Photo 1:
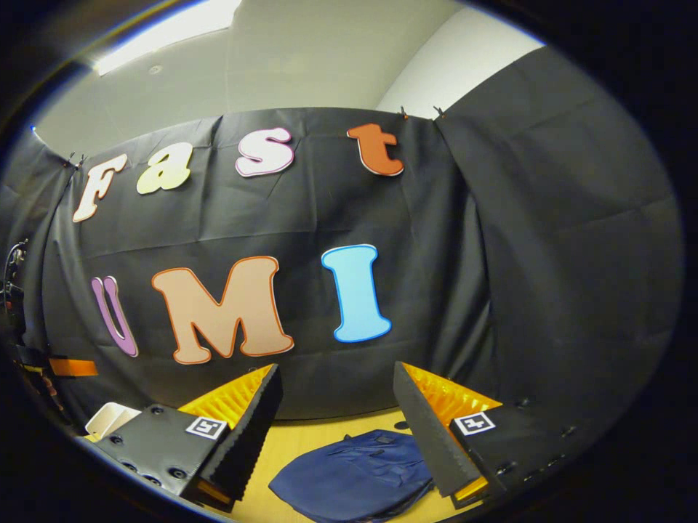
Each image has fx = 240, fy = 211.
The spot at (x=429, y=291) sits 0.645 m from the camera.
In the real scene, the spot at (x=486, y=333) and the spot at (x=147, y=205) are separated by 1.202 m, point to point.
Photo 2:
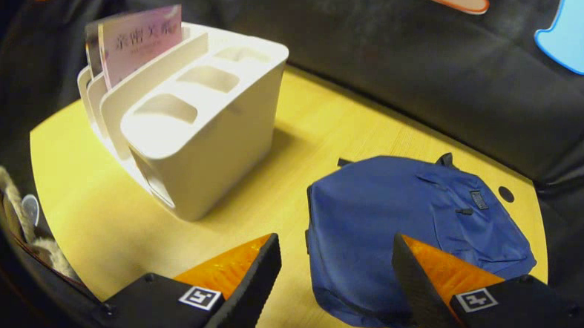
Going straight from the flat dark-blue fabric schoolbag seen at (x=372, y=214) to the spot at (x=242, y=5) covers 0.674 m.
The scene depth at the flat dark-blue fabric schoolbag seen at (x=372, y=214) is 0.305 m.
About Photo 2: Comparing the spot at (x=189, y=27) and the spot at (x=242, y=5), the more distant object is the spot at (x=242, y=5).
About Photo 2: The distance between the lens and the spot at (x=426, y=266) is 0.095 m.
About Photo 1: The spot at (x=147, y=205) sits 0.530 m from the camera.
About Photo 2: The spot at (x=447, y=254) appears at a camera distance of 0.102 m.
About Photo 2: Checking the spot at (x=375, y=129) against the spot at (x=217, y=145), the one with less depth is the spot at (x=217, y=145).
